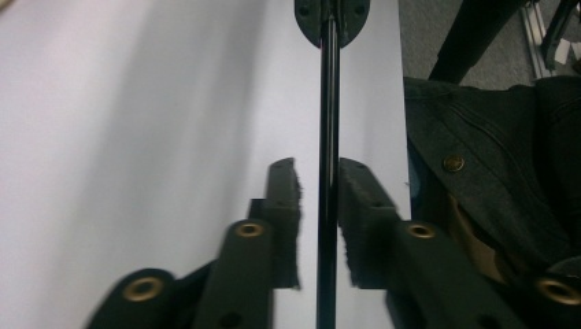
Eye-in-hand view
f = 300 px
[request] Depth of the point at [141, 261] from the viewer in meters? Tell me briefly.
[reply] About 0.158 m from the camera.
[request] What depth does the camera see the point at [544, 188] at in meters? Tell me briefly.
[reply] Depth: 0.251 m.
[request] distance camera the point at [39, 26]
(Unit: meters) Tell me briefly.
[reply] That's 0.198 m.
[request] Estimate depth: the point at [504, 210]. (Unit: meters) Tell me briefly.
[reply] Estimated at 0.245 m.
